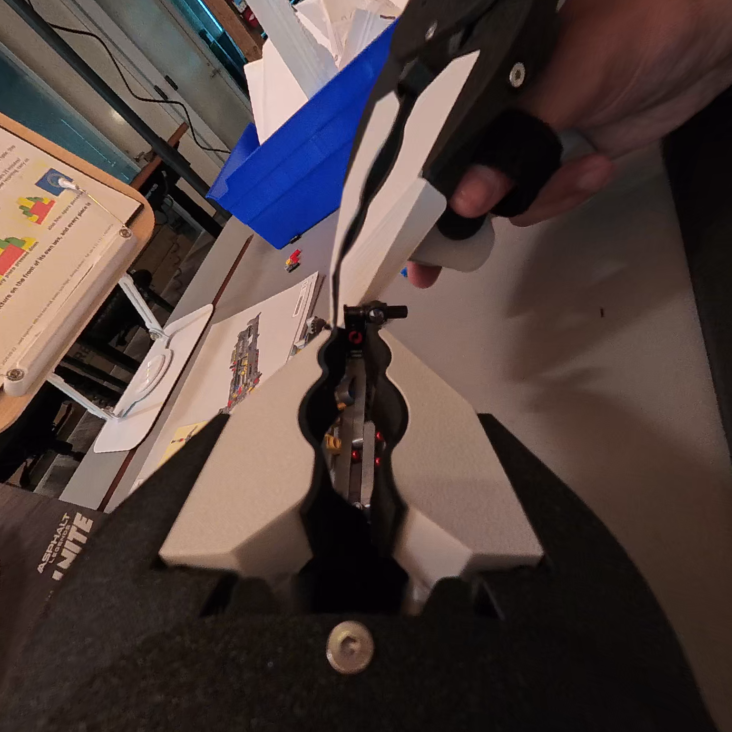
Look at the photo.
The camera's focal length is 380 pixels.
Checking: how far is point (114,546) from my camera right now?
63 millimetres.
Estimate how far from the lens point (455,66) is.
133 millimetres.
Depth reading at point (189,37)?
4842 millimetres.
For this image, determine the depth of point (549,533).
68 millimetres.
How far back from the lens is point (547,332)?
195 millimetres.
